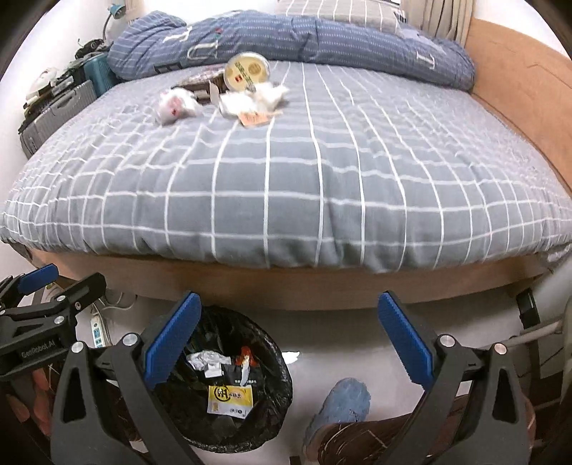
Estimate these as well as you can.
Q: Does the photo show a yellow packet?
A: yes
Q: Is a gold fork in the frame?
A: no
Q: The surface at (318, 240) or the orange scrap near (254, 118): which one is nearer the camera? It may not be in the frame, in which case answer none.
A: the surface at (318, 240)
